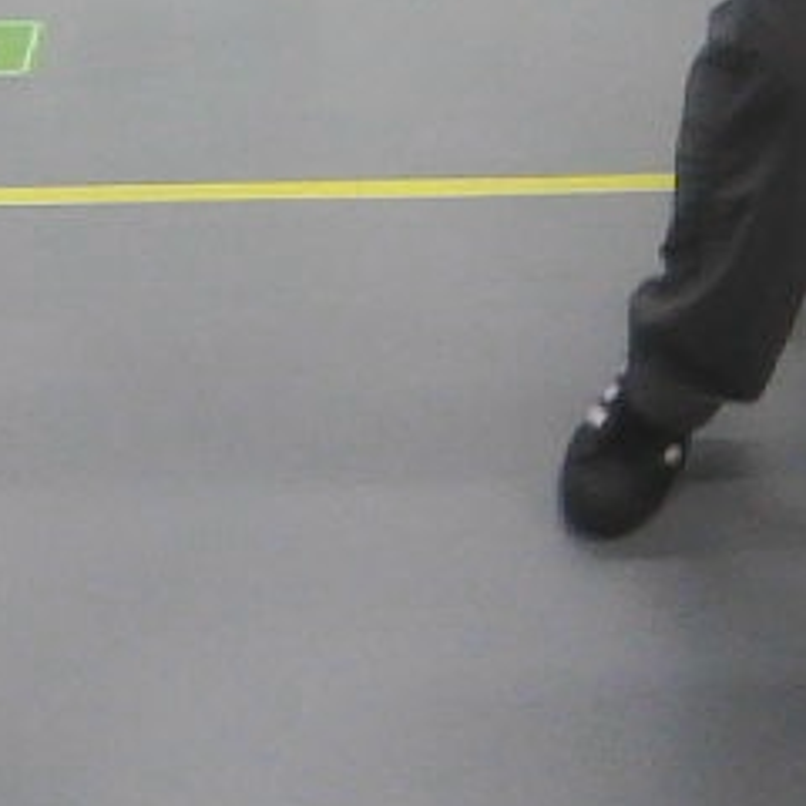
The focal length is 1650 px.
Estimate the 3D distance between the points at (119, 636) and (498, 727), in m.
0.338
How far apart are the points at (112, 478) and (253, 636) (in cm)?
29.0
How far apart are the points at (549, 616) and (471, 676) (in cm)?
11.7
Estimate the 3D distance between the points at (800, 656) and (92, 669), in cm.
60.9
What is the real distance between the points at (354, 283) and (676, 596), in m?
0.667
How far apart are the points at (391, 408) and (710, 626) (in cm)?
45.2
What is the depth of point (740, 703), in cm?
137.6
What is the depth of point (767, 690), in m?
1.388
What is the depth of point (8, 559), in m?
1.555
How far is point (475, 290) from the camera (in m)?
1.967
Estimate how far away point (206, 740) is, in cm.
135.2
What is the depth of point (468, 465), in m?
1.681
